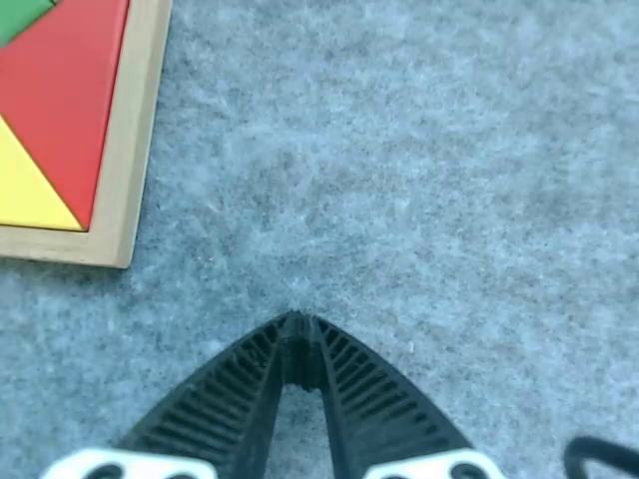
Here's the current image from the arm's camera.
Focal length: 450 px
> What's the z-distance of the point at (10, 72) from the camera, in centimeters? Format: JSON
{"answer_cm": 14.0}
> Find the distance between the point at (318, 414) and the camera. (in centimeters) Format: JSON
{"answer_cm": 12.7}
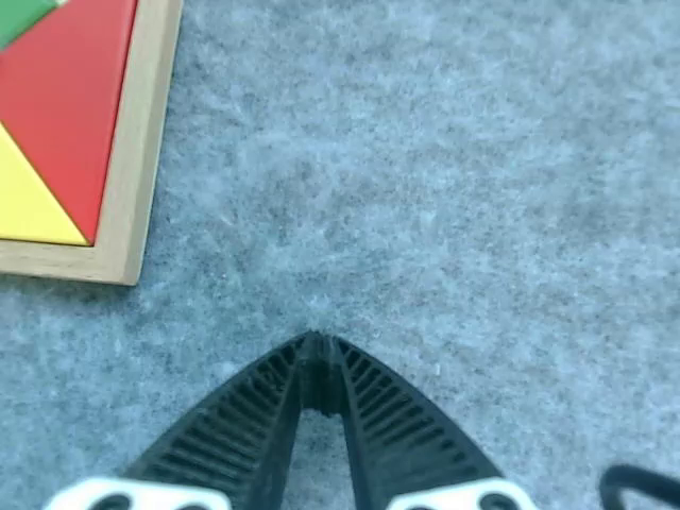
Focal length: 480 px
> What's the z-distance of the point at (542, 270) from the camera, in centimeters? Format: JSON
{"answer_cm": 12.9}
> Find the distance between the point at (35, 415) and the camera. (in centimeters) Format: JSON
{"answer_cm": 13.4}
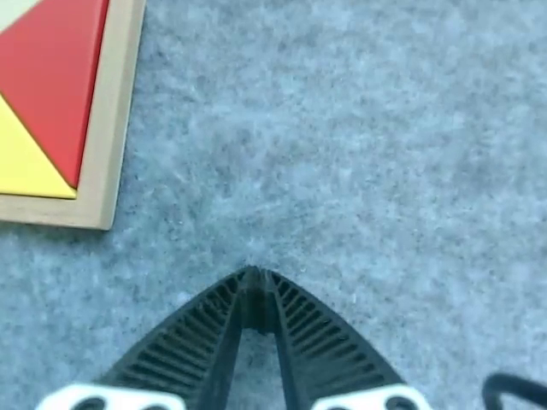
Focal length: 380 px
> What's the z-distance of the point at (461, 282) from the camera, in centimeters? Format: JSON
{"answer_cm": 12.5}
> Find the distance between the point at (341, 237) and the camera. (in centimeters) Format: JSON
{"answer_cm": 12.9}
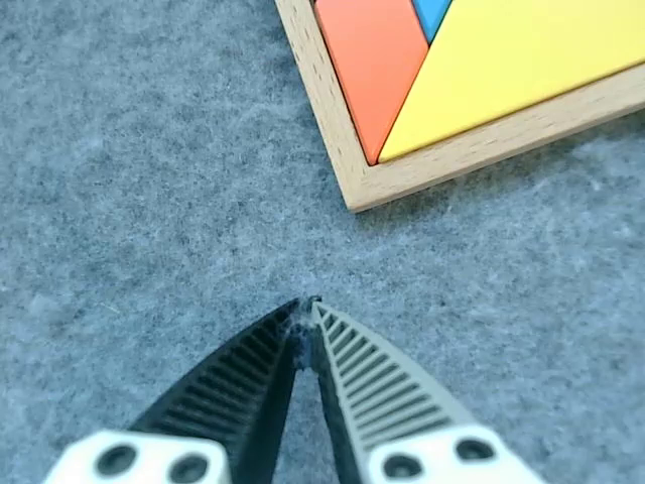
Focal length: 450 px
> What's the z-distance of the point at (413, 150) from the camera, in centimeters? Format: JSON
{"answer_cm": 12.0}
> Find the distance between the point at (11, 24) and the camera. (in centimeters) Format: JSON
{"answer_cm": 15.4}
